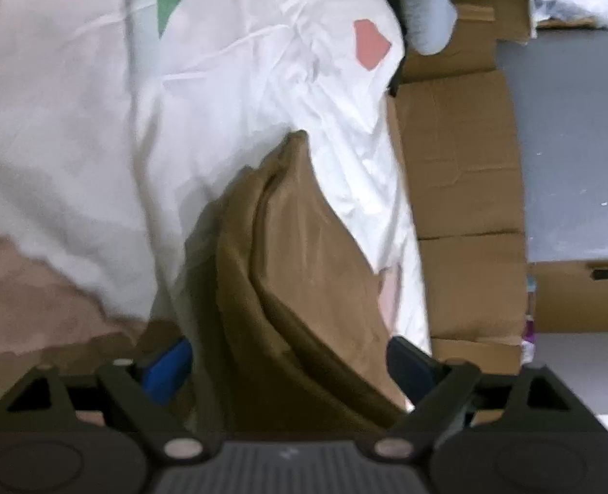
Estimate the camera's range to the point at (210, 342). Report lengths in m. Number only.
0.202

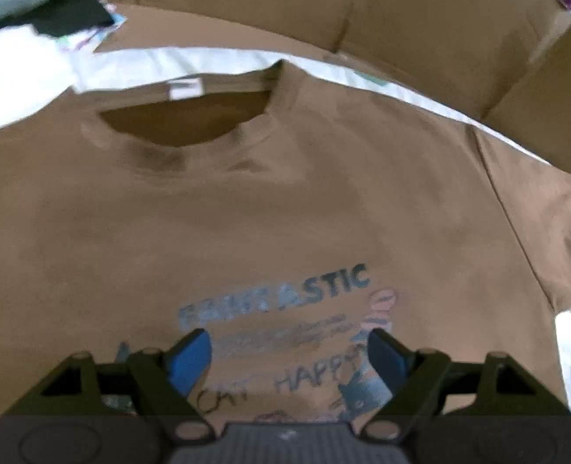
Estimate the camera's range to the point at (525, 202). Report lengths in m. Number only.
0.274

